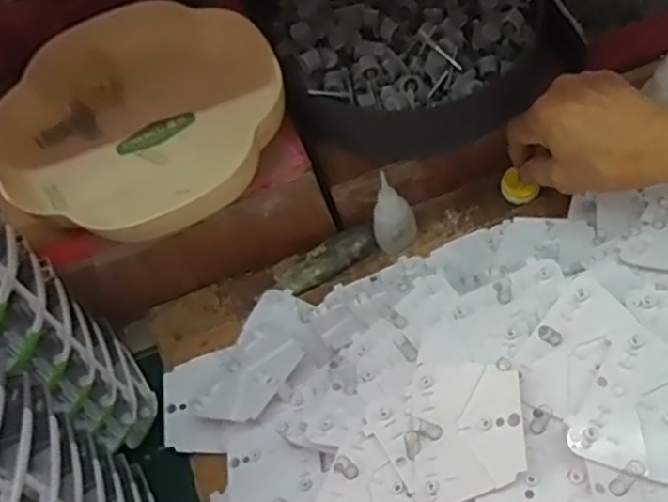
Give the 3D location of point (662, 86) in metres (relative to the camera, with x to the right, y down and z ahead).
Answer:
(0.267, -0.134, 0.504)

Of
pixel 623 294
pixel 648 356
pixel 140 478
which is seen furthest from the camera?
pixel 140 478

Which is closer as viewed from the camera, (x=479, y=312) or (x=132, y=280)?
(x=479, y=312)

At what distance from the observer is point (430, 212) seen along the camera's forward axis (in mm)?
550

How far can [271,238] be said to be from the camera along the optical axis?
0.532 m

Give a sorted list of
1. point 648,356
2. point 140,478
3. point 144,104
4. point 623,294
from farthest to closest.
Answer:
point 144,104, point 140,478, point 623,294, point 648,356

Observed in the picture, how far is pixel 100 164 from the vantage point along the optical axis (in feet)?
1.713

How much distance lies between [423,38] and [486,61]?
0.050 m

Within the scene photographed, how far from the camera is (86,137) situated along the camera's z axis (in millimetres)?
542

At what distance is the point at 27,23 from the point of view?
1.852 feet

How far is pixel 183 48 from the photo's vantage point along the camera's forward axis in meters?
0.551

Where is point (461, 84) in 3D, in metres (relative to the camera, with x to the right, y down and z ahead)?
(0.096, -0.121, 0.480)

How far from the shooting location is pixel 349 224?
21.55 inches

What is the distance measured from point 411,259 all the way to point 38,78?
0.307 m

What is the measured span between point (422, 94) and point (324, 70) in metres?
0.075

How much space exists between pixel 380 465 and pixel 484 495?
6.6cm

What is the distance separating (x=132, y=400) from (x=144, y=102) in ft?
0.756

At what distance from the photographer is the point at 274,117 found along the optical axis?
1.570 feet

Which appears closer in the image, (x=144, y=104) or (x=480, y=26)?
(x=480, y=26)

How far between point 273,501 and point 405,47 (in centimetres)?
33.8

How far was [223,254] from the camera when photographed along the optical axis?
1.721 feet

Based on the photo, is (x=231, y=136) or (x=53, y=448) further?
(x=231, y=136)

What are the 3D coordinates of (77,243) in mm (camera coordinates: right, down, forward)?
(-169, -2, 481)
